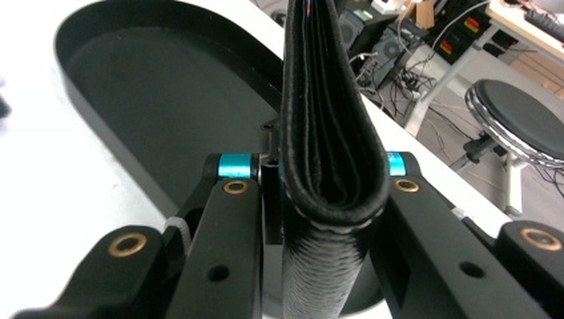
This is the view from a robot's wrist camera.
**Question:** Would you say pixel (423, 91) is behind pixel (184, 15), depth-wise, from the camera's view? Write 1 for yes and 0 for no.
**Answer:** 1

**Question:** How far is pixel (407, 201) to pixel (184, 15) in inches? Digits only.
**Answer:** 11

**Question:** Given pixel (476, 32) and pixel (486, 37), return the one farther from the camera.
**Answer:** pixel (476, 32)

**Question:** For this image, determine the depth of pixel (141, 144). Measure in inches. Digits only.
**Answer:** 7

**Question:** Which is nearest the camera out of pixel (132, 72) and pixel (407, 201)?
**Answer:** pixel (407, 201)

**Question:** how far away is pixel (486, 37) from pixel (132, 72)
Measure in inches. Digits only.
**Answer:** 60

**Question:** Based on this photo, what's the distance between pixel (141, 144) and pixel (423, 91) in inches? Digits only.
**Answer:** 73

